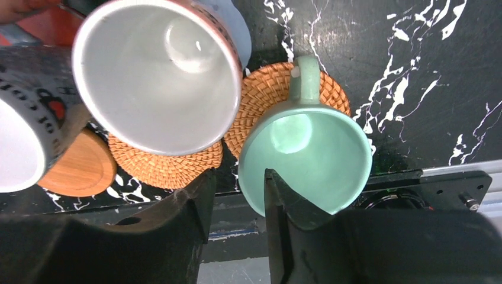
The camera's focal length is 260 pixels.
my fingertips and the teal-green cup: how far apart?
Roughly 0.091 metres.
